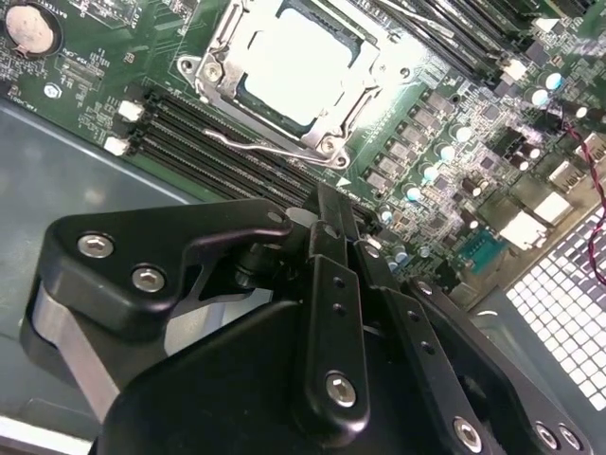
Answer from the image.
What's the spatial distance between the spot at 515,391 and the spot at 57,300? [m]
Approximately 0.099m

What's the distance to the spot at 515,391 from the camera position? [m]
Approximately 0.086m

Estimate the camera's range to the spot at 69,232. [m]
Approximately 0.071m

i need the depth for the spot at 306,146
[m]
Approximately 0.209m

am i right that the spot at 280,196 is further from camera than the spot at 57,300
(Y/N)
Y

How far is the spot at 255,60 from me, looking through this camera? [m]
Approximately 0.181m

